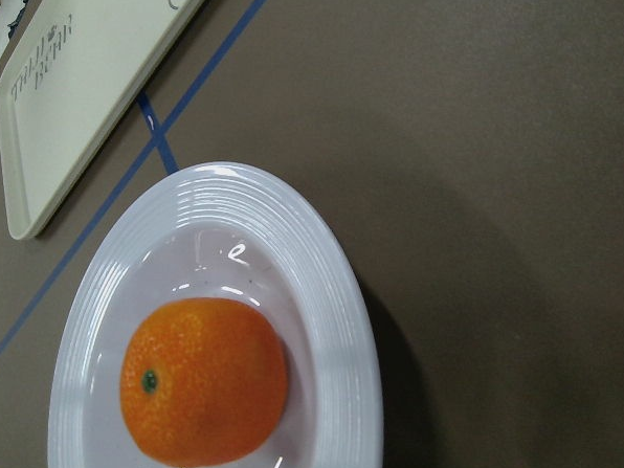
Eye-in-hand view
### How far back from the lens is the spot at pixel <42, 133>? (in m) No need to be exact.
0.46 m.

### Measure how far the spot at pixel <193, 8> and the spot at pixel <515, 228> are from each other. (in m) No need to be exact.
0.26 m.

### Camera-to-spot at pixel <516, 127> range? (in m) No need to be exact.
0.18 m.

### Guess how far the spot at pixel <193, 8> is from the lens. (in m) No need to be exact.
0.32 m.

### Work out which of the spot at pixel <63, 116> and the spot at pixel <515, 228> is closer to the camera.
The spot at pixel <515, 228>.

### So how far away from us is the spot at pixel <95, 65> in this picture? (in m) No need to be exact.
0.41 m.

